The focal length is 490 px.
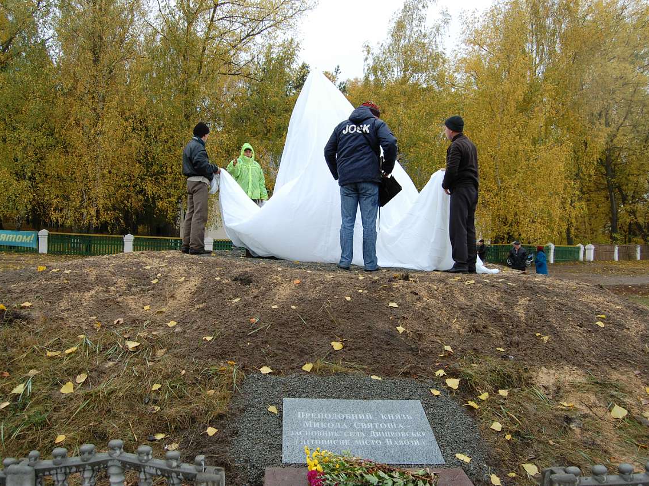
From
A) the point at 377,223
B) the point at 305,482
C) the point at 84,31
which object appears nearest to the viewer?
the point at 305,482

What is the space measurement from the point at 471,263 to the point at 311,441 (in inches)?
151

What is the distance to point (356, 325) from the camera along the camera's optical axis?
4294mm

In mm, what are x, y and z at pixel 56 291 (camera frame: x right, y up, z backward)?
(-2584, -469, -4677)

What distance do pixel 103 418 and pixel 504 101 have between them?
19241 mm

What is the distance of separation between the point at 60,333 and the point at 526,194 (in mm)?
17813

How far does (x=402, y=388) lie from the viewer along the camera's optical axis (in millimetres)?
3638

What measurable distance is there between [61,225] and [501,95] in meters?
22.2

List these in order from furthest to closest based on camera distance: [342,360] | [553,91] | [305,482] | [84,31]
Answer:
[553,91], [84,31], [342,360], [305,482]

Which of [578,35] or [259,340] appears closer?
[259,340]

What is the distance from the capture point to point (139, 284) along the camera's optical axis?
5.03 meters

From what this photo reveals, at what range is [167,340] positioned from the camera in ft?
13.3

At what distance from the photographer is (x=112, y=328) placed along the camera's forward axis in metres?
4.21

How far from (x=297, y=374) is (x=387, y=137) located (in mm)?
3151

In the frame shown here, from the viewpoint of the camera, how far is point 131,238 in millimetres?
17555

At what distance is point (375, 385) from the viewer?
3635 mm

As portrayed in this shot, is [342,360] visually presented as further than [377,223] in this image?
No

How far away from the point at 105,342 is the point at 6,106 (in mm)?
18535

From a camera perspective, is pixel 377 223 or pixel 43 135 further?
pixel 43 135

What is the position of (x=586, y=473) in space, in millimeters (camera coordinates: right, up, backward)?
(1650, -1456, -3103)

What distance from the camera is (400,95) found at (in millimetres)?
21082

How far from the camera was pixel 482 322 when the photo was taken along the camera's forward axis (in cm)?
453

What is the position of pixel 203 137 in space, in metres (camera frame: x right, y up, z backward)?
(-1.74, 1.52, -6.97)
